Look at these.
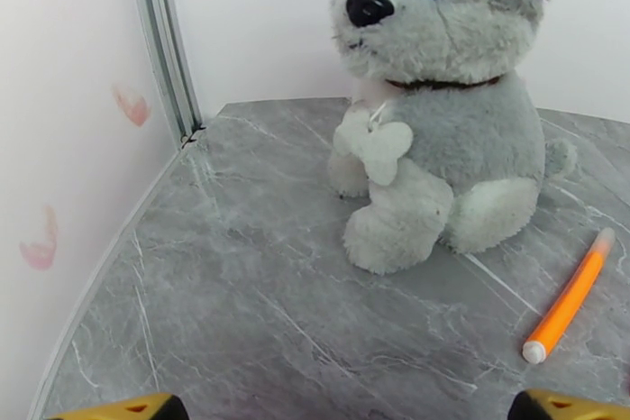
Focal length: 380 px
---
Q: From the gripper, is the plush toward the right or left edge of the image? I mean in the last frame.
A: right
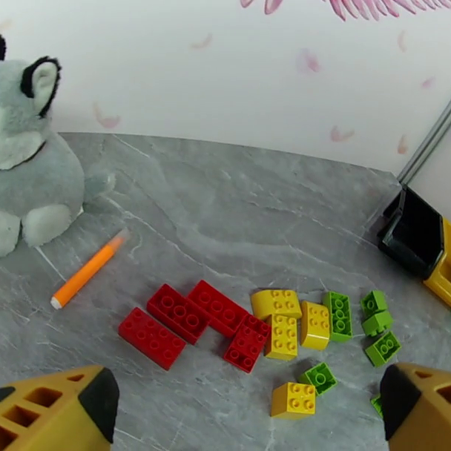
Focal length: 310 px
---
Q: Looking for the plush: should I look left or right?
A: left
